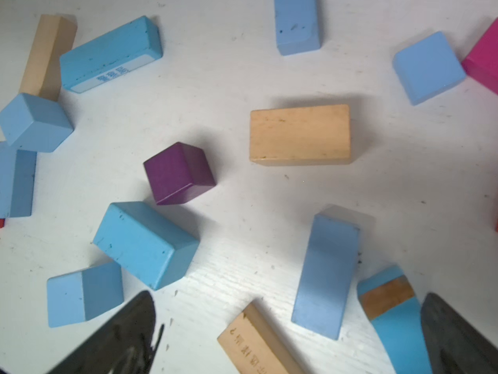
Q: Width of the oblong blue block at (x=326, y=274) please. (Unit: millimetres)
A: I'd put it at 30 mm.
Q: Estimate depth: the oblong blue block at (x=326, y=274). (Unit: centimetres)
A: I'd say 15.6 cm.
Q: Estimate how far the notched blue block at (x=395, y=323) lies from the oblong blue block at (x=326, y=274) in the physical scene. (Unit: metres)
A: I'd say 0.042 m.
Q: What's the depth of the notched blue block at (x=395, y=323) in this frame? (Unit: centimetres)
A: The depth is 14.3 cm.
